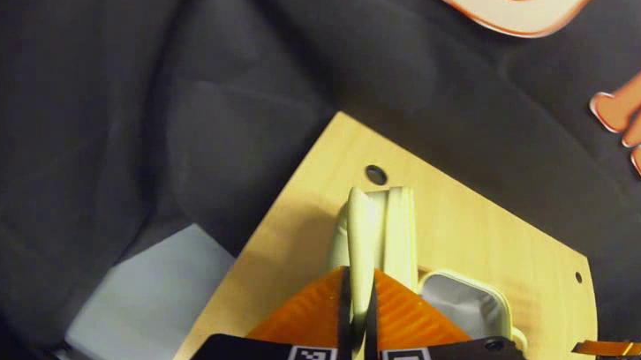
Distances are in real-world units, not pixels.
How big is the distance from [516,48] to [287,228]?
0.504 metres

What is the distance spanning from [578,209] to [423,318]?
795 mm

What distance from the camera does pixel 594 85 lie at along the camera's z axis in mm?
283

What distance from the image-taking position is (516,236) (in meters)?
0.663

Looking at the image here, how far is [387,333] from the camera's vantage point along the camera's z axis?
87 mm

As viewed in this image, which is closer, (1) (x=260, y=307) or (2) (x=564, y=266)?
(1) (x=260, y=307)

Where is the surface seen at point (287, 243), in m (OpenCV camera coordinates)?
(-0.053, 0.114, 0.431)

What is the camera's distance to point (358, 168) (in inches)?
24.08

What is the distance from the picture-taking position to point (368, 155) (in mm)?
655

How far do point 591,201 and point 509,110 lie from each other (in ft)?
1.420

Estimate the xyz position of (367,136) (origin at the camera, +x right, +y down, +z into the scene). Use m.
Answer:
(0.120, -0.126, 0.706)

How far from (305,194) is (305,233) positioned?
0.089 meters

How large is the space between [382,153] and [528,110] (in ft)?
1.212

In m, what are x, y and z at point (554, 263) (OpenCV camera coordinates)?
(0.701, 0.328, 0.620)

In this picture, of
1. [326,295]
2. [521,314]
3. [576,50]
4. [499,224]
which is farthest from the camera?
[499,224]

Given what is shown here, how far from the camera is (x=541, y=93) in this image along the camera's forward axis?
0.363 m

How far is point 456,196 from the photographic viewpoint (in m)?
0.691

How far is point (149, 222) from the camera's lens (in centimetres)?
86.5

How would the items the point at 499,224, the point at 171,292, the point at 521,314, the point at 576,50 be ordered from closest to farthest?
the point at 576,50 → the point at 521,314 → the point at 499,224 → the point at 171,292

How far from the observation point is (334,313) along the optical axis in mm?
101

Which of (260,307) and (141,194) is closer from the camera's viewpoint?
(260,307)

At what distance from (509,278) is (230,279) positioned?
62.7cm
